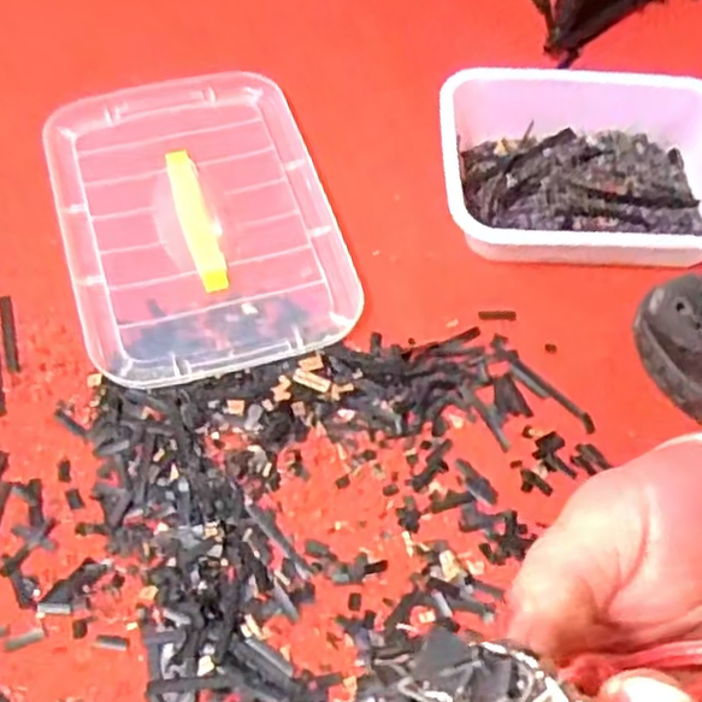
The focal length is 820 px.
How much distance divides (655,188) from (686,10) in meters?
0.372

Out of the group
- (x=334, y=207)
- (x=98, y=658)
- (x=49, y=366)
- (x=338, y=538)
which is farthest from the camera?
(x=334, y=207)

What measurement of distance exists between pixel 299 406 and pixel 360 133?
347mm

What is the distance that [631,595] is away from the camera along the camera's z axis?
0.598ft

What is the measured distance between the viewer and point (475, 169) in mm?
845

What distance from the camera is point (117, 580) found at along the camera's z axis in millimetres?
608

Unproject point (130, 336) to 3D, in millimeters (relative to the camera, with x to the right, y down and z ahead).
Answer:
(-192, -12, 710)

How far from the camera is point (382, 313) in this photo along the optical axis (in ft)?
2.444

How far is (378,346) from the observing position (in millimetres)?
728

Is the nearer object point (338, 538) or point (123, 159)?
point (338, 538)

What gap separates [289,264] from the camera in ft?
2.508

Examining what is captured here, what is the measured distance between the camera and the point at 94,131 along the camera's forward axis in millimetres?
852

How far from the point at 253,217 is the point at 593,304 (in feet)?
1.094

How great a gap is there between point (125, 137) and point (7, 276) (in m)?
0.197

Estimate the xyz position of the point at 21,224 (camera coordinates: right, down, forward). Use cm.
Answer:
(-31.6, -12.1, 78.4)

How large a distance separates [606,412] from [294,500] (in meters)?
0.278

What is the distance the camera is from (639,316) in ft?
2.417

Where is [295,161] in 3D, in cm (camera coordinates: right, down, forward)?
(-5.6, -19.0, 83.4)

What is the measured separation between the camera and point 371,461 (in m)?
0.671

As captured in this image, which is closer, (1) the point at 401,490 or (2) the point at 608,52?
(1) the point at 401,490

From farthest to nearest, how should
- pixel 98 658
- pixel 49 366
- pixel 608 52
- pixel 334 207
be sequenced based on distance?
pixel 608 52 → pixel 334 207 → pixel 49 366 → pixel 98 658

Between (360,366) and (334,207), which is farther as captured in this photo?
(334,207)

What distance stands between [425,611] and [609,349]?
0.296 metres
